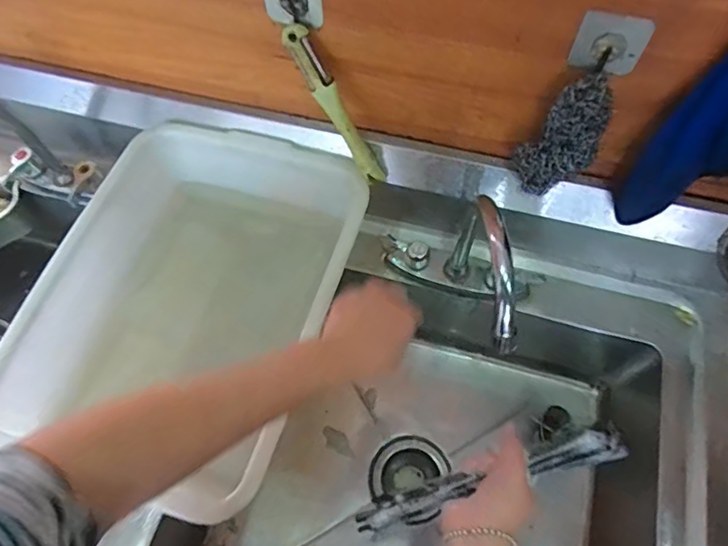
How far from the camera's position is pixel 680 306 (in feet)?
2.100

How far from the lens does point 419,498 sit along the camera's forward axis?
0.502 meters

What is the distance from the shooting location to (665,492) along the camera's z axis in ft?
1.823

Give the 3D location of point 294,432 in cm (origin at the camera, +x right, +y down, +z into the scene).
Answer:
(-10.0, 22.9, 77.8)

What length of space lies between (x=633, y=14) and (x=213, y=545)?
29.67 inches

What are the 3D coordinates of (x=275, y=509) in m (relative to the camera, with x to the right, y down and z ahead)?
(-0.125, 0.335, 0.766)

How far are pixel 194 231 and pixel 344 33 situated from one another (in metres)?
0.297

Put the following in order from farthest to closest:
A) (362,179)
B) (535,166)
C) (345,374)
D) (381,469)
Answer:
(381,469) > (362,179) > (535,166) > (345,374)

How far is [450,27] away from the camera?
529mm

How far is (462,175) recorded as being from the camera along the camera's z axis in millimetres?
627

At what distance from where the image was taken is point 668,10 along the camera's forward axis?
43.1 centimetres

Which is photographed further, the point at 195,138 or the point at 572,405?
the point at 572,405

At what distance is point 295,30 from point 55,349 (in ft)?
1.359

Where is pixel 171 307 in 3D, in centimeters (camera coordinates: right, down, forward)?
(-23.2, 4.1, 65.3)

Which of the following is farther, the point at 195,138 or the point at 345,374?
the point at 195,138

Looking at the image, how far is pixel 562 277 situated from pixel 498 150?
6.97 inches

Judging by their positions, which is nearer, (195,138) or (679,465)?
(679,465)

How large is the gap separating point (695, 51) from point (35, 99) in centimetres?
74.4

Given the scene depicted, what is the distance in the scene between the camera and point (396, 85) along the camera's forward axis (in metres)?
0.590

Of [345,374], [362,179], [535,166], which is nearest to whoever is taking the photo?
[345,374]

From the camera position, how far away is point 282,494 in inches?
30.36

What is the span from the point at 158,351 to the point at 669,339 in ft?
1.962

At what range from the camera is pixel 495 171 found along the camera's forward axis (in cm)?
61.2
